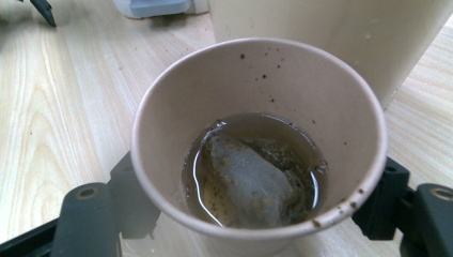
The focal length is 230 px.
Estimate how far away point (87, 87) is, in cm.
22.0
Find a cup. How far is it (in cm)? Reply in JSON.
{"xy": [222, 82], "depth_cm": 9.6}
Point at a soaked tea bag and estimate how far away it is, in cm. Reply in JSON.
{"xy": [259, 195], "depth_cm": 8.2}
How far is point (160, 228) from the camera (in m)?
0.129
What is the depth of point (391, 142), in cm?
15.3
